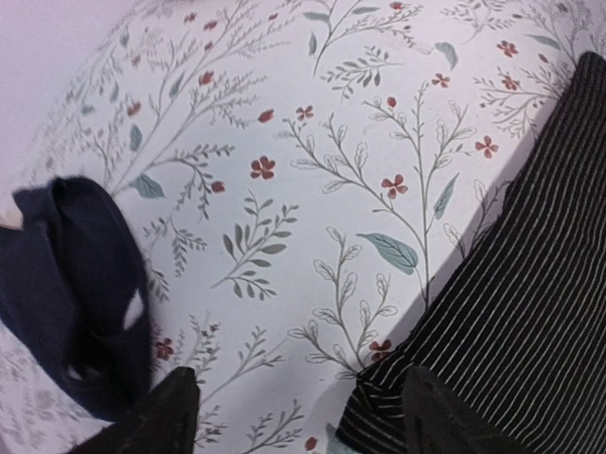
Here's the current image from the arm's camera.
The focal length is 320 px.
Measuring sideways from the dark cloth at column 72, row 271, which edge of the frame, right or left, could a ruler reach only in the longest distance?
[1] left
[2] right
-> [2] right
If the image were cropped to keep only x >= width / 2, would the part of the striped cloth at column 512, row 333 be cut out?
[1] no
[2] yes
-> [1] no
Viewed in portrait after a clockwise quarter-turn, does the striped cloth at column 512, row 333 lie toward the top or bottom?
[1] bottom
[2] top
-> [1] bottom
